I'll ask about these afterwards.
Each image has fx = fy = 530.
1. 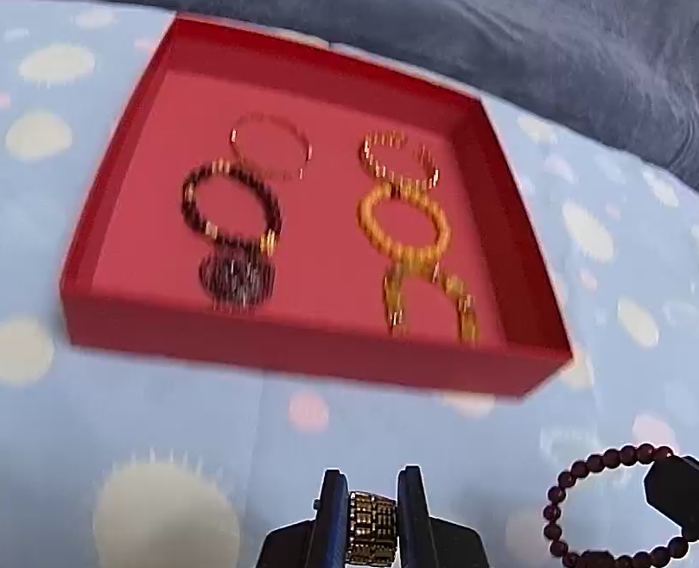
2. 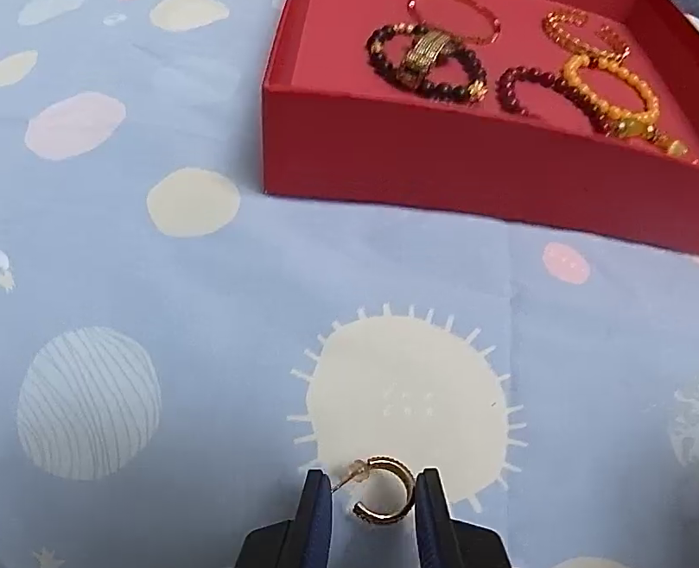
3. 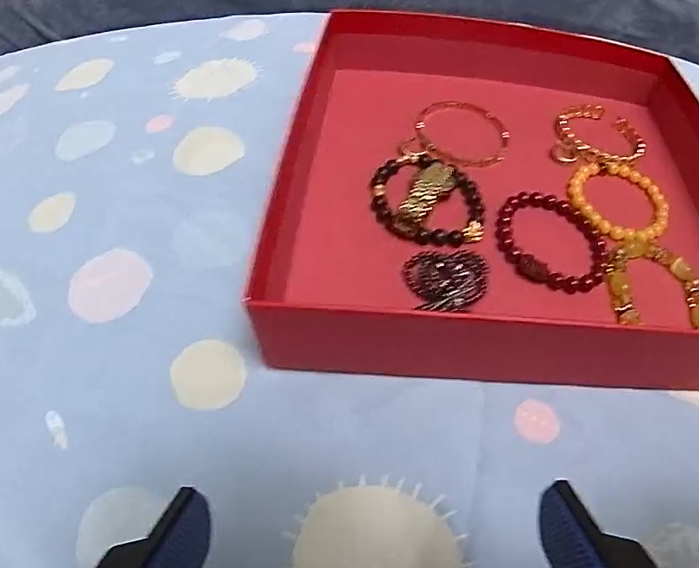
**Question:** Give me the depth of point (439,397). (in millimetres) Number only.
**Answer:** 207

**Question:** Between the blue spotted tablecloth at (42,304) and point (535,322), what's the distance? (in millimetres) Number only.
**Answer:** 233

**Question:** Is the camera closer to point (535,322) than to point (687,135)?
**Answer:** Yes.

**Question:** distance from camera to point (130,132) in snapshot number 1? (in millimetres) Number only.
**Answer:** 274

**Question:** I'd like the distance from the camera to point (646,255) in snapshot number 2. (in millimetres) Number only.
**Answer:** 196

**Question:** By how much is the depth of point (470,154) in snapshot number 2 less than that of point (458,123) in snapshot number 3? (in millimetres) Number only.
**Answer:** 150

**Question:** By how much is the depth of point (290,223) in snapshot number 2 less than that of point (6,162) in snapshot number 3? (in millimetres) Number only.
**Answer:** 144

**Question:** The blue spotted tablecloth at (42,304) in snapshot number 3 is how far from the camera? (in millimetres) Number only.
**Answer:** 244

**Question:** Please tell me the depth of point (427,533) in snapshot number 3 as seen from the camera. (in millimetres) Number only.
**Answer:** 174

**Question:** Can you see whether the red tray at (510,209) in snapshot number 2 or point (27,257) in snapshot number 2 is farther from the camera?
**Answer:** red tray at (510,209) in snapshot number 2

